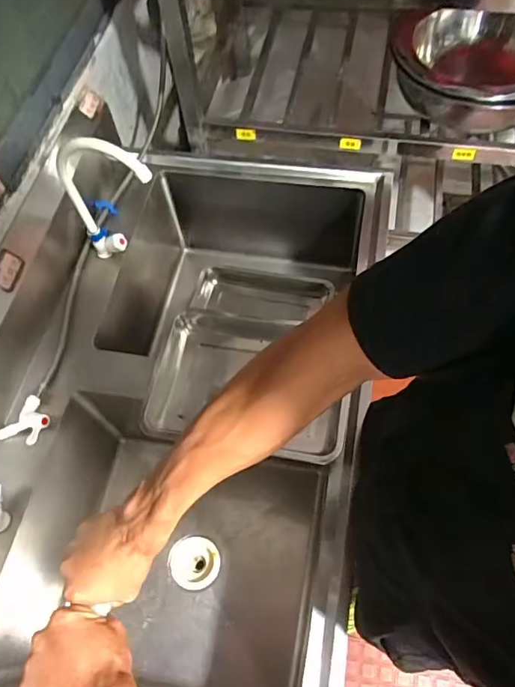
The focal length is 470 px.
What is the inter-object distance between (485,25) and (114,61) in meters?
0.86

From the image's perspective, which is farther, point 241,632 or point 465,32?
point 465,32

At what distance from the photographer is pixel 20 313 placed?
3.146 ft

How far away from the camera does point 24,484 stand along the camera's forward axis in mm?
813

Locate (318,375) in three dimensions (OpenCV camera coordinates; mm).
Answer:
(47, 26, 362)

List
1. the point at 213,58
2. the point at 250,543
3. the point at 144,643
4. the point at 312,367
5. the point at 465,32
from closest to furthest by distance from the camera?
the point at 312,367, the point at 144,643, the point at 250,543, the point at 465,32, the point at 213,58

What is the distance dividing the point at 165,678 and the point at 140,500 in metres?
0.65

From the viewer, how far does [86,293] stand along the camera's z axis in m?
1.02

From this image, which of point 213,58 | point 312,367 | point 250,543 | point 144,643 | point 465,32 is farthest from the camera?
point 213,58

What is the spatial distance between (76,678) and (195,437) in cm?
22.8

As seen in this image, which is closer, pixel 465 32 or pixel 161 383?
pixel 161 383

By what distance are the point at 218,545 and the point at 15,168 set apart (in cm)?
84.3

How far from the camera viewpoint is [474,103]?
101.3cm

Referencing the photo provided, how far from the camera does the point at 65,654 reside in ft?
1.32

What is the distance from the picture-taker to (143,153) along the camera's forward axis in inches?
46.68

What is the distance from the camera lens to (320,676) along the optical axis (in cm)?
64.9

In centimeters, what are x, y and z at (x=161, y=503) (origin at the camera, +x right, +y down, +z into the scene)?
(-8.6, 14.4, 41.3)

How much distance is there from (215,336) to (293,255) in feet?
1.73

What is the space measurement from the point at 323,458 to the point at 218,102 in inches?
42.13

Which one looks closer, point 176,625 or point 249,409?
point 249,409

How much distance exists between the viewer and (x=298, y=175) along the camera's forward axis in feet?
3.80

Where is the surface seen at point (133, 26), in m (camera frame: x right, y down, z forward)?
(-0.321, -0.815, 1.311)

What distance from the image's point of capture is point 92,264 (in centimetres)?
103.5
